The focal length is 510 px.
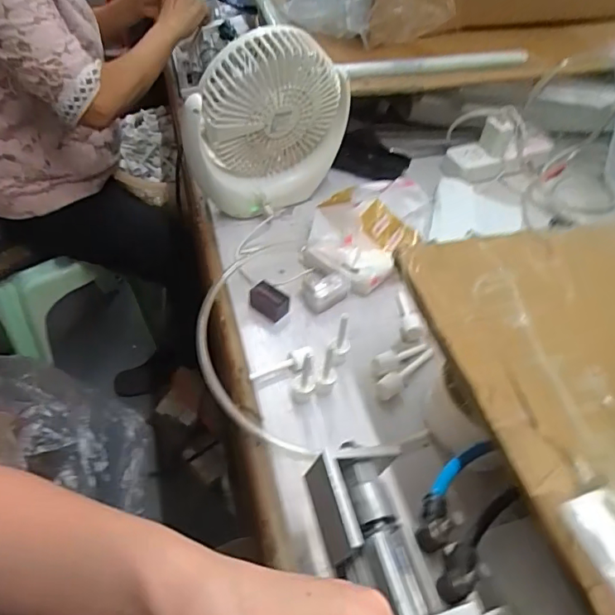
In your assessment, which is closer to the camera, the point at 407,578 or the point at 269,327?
the point at 407,578

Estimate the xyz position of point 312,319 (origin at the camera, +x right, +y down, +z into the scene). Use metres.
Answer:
(0.005, 0.013, 0.548)

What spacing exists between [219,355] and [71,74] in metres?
0.447

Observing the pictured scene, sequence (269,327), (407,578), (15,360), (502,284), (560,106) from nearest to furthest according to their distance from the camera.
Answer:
(407,578) < (502,284) < (269,327) < (560,106) < (15,360)

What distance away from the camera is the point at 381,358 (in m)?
0.494

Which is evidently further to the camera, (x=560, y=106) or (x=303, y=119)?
(x=560, y=106)

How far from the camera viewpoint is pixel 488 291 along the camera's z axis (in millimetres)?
386

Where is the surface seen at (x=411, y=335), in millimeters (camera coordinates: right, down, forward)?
(104, 28, 527)

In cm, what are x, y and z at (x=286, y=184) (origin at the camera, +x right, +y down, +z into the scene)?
(-2.7, -15.8, 65.2)

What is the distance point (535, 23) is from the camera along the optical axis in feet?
2.626

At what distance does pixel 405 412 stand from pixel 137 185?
71.1 centimetres

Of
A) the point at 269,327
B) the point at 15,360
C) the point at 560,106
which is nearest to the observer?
the point at 269,327

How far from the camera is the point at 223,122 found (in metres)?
0.541

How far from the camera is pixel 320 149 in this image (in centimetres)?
63.1

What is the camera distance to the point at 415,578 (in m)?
0.301

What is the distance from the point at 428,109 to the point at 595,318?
0.582m

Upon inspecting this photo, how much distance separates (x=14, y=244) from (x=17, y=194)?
132 mm

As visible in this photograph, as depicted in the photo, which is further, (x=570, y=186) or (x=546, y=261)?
(x=570, y=186)

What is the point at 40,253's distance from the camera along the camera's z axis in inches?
36.69

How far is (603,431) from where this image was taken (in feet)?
1.024

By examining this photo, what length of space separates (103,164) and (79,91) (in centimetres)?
24.4

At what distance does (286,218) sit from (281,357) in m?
0.224

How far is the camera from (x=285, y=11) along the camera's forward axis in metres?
0.791
